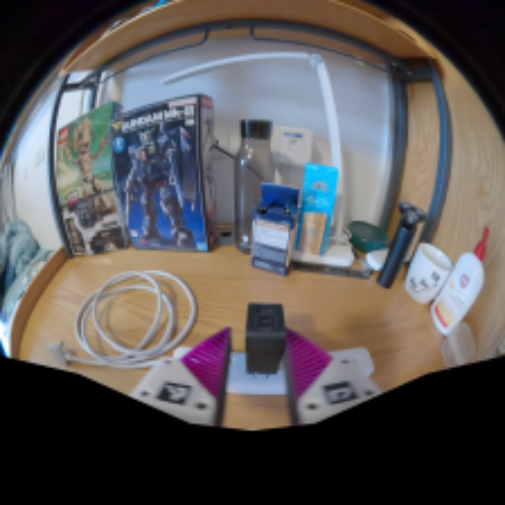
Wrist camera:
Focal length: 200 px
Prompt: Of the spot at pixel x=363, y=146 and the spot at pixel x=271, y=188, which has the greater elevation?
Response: the spot at pixel x=363, y=146

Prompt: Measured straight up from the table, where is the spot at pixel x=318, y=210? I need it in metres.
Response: 0.11 meters

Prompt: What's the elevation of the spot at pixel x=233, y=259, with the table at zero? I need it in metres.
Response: 0.00 meters

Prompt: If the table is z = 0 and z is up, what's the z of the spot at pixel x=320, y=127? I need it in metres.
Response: 0.27 meters

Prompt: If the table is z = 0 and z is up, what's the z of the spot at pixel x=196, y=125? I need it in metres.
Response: 0.25 meters

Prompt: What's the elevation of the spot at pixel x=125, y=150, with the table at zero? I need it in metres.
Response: 0.22 meters

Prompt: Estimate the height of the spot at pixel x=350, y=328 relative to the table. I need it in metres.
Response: 0.00 meters

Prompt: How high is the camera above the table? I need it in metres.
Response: 0.22 meters

